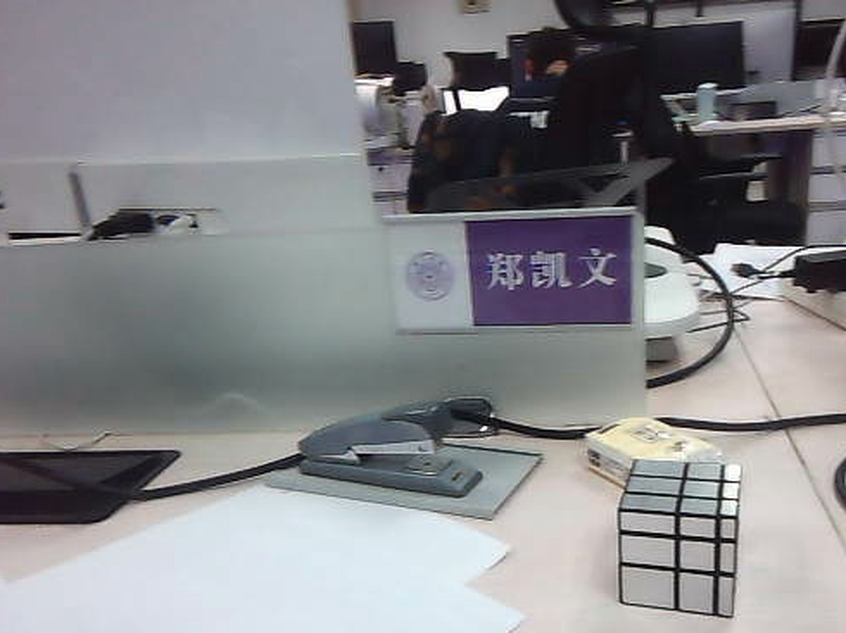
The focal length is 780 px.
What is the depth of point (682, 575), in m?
0.390
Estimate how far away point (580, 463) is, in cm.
56.3
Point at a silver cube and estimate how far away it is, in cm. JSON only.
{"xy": [679, 537], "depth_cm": 38.4}
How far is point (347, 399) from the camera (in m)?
0.641
